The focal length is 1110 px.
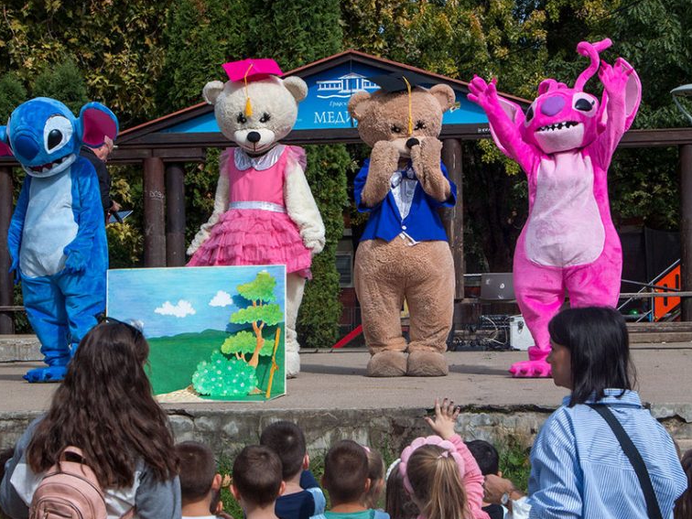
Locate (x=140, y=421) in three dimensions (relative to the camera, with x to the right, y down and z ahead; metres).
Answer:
(-0.55, 0.43, 2.91)

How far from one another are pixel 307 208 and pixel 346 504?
160 inches

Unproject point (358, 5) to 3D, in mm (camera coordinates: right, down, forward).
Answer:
(186, -3880, 16963)

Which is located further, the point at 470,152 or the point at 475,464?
the point at 470,152

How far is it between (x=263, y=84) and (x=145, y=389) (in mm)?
5010

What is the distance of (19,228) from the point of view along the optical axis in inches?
290

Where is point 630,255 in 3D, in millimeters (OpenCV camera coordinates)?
(5925, -74, 23369)

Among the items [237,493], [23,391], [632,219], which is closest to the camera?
[237,493]

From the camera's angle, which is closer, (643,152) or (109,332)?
(109,332)

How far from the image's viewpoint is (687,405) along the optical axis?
5593 mm

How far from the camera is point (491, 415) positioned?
565 centimetres

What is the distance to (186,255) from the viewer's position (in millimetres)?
12258

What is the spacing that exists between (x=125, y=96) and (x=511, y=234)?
33.3ft

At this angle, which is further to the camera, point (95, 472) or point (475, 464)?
point (475, 464)

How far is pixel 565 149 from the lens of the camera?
24.0 feet

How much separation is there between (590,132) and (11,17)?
1071 centimetres

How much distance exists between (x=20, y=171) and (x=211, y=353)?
8.49 meters

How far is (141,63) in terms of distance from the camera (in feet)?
51.3

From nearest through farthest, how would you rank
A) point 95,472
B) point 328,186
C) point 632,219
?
point 95,472
point 328,186
point 632,219

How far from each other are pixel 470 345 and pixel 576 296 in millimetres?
6587

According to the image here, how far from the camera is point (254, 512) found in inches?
137

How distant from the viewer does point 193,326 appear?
21.9 feet

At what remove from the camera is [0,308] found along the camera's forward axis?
1165 centimetres
